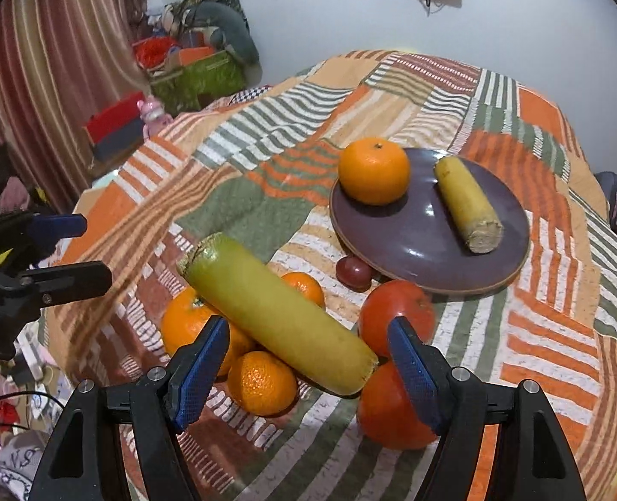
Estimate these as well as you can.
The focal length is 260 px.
Q1. What is the depth value of the spot at (307,76) (inches)?
A1. approximately 18.1 in

Q2. Between the spot at (301,198) and the spot at (234,251), what's the distance (inches)?
A2. approximately 5.6 in

Q3. Depth-wise, the spot at (301,198) or the spot at (365,68): which comes first?
A3. the spot at (301,198)

Q4. How far are the spot at (438,335) and the spot at (307,76) from each other (inches)?
A4. approximately 20.6 in

Q5. Determine whether the spot at (356,226) is located at a distance greater than 3.5 in from the camera.
A5. yes

